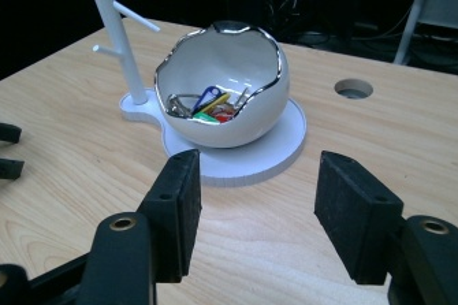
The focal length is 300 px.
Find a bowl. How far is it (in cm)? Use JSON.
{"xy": [223, 66], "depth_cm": 35.4}
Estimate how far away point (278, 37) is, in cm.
171.3
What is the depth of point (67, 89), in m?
0.48
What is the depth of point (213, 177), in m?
0.30
